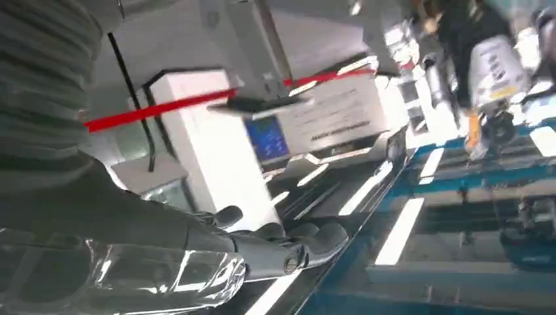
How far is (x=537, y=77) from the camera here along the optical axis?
5.543ft

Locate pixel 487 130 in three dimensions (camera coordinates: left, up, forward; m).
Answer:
(-1.356, 0.187, 1.823)

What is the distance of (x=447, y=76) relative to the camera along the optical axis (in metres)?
1.839

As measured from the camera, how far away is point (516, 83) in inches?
63.63

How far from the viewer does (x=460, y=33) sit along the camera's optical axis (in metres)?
1.716

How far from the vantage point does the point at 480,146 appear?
70.70 inches

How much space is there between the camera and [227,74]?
400.4cm

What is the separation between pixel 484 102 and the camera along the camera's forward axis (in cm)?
169.9

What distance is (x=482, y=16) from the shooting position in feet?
5.459

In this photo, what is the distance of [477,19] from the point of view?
5.487 ft
